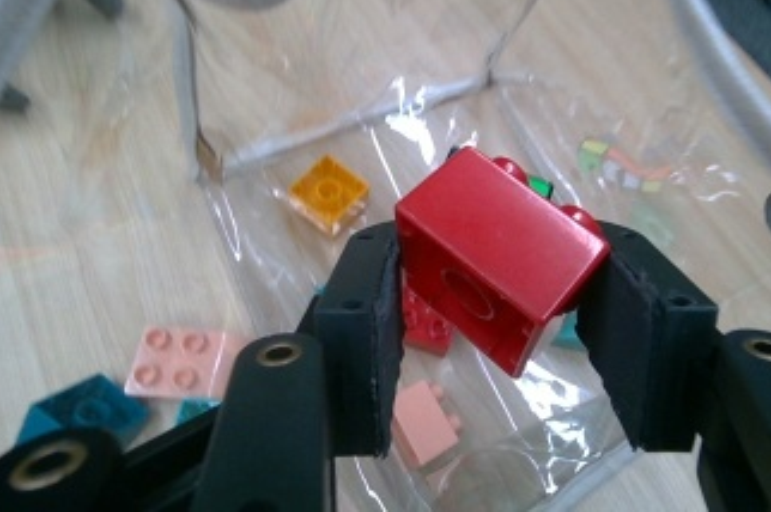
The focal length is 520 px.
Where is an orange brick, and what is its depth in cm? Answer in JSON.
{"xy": [331, 192], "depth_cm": 28.3}
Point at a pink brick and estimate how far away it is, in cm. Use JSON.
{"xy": [427, 419], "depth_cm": 22.6}
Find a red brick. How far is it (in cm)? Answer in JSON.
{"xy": [496, 271], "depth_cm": 8.5}
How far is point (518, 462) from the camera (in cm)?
25.4
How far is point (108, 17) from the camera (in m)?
0.330
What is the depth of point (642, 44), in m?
0.406
